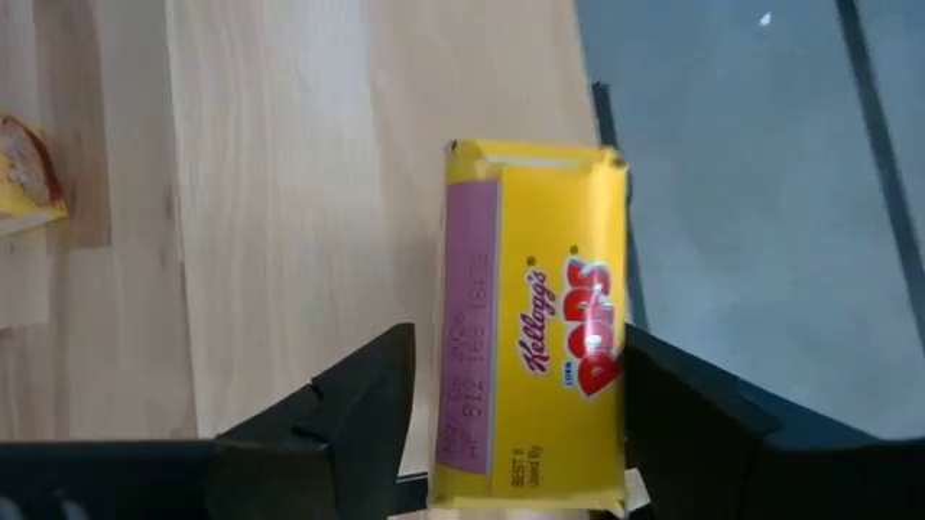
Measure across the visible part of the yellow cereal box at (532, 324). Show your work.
True span ~ 3.4 cm
Opposite edges: (441, 324), (622, 325)
Span in pixels = sqrt((622 - 441)**2 + (325 - 324)**2) = 181 px
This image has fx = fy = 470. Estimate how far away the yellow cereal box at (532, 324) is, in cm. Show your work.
Depth = focal length * true span / span in pixels = 470 * 3.4 / 181 = 8.8 cm
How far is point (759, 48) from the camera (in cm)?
124.3
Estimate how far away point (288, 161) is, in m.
0.213
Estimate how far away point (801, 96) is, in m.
1.237
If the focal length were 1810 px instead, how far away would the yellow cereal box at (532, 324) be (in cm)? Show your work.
Depth = focal length * true span / span in pixels = 1810 * 3.4 / 181 = 34.0 cm
